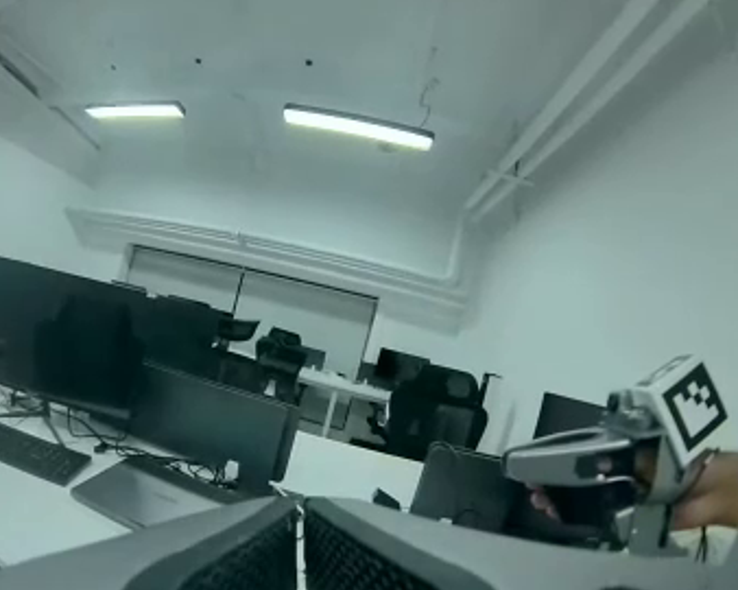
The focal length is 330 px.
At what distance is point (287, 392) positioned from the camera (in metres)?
3.044

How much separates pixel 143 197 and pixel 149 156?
2.107 feet

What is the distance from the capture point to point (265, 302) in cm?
398.9

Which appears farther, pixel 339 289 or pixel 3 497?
pixel 339 289

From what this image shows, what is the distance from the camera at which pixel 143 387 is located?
2.643ft

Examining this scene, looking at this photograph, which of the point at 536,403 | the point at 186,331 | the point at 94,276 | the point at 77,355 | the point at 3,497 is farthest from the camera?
the point at 94,276

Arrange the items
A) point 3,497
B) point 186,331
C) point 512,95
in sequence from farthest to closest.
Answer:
point 512,95, point 186,331, point 3,497

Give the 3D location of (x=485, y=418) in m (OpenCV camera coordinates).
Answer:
(0.623, 0.623, 1.649)

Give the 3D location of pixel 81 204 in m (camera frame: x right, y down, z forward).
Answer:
(-4.073, -1.463, 3.613)

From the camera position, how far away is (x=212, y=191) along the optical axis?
12.332 feet

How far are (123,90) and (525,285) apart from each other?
15.346ft

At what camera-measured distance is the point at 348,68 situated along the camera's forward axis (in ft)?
8.551

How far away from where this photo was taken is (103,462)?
60.4 centimetres

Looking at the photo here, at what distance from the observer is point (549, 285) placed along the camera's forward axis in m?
2.420

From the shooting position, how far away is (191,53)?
2.467 m

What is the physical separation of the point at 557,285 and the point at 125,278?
4.958 metres

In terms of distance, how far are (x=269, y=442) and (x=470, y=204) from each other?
3204 mm

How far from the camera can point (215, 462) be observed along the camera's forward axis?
0.800 metres

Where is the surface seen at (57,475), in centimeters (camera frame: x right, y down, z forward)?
(-67.5, 39.9, 45.8)

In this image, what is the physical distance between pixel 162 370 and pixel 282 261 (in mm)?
2854

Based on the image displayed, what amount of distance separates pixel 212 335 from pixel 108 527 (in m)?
0.699

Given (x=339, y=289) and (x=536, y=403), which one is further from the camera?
(x=339, y=289)

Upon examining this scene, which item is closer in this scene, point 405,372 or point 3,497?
point 3,497
